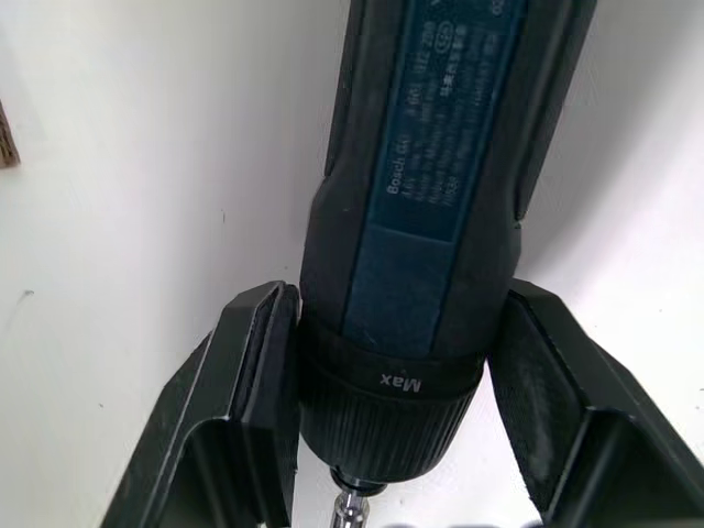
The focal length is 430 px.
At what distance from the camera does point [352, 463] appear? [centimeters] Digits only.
8.6
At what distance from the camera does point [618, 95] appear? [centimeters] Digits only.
8.1
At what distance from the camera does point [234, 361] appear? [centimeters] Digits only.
6.4
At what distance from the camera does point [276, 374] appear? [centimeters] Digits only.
6.5
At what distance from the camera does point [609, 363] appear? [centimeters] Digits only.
6.4
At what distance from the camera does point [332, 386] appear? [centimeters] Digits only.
7.9
